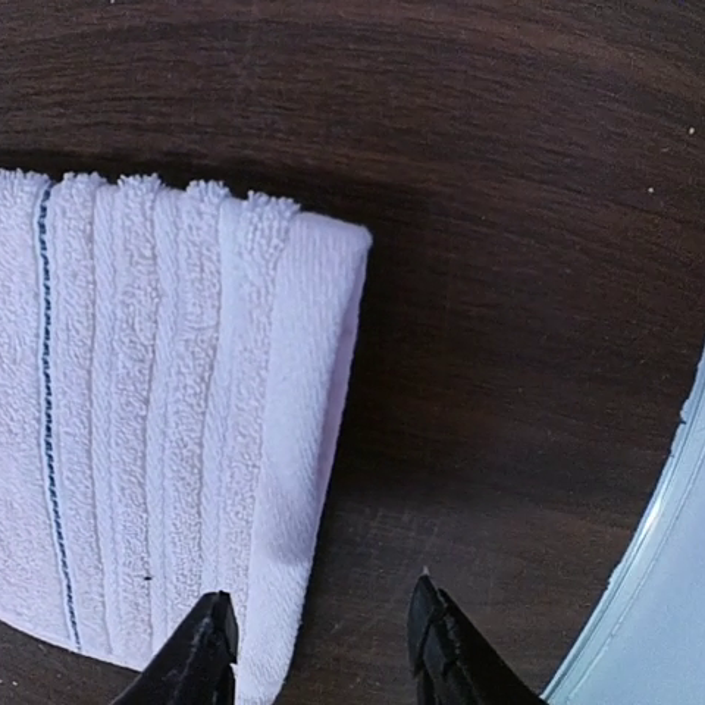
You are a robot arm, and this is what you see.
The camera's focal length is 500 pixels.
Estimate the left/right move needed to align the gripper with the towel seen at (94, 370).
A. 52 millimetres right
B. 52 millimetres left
B
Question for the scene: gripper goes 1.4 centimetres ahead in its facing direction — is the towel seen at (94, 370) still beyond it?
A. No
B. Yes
B
